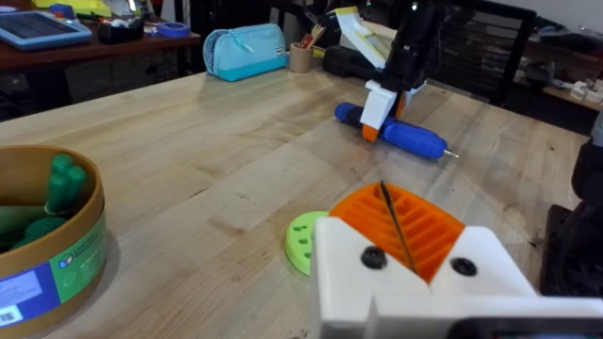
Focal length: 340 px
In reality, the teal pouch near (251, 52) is 10 cm wide.
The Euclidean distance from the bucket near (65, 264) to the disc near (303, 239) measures 20 cm.
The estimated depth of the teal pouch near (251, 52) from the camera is 72 cm.
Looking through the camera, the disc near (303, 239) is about 35 cm away.
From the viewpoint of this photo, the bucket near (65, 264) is 25 cm away.
